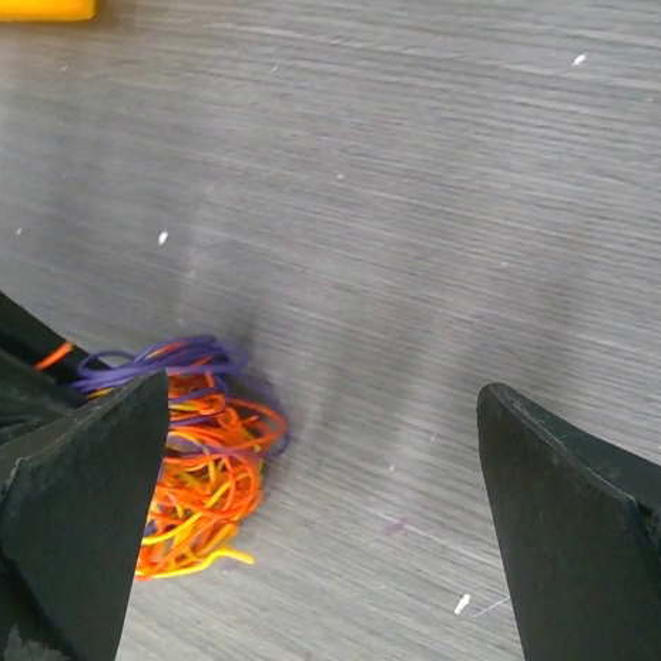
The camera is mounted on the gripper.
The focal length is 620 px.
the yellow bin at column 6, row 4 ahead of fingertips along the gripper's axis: 17.8 cm
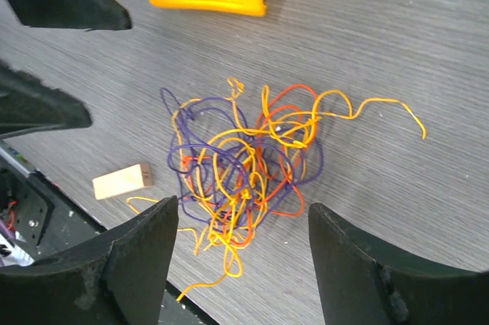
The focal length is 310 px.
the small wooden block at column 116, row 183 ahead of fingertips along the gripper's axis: 12.1 cm
